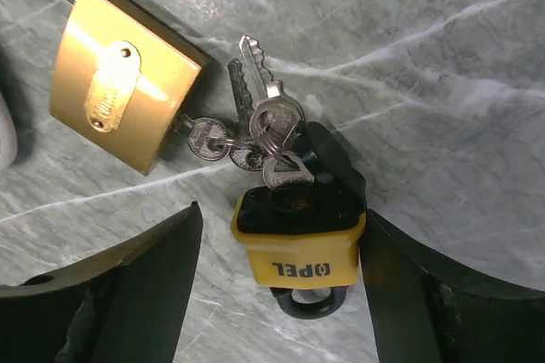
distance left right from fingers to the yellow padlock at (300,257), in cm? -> Right: 1.0 cm.
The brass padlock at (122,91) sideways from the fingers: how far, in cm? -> Left: 5.4 cm.
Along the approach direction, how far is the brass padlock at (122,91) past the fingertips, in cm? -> Roughly 2.1 cm.
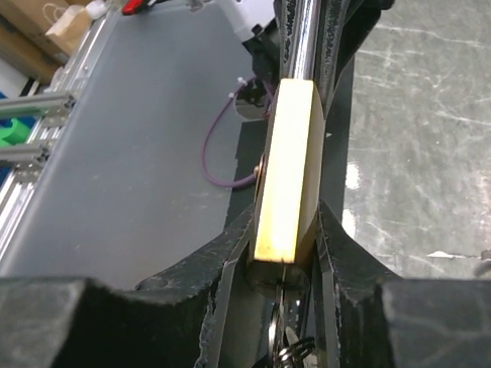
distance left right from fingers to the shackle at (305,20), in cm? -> Right: 0.6 cm.
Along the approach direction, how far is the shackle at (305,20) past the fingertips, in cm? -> Roughly 4.6 cm.
